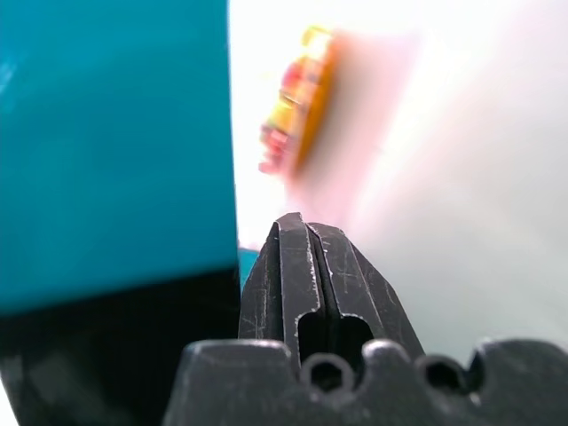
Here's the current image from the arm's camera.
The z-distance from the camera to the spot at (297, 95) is 32.6 centimeters.
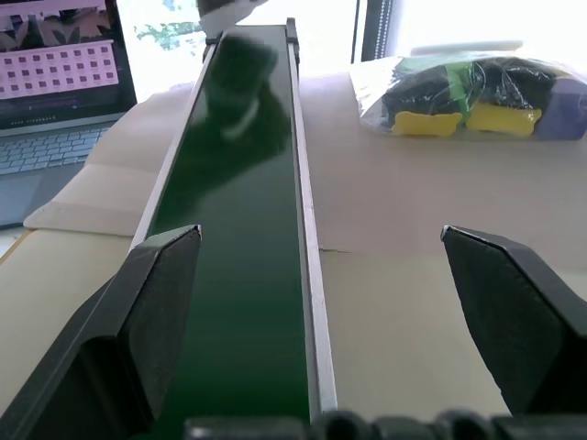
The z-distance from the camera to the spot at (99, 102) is 63.4 centimeters.
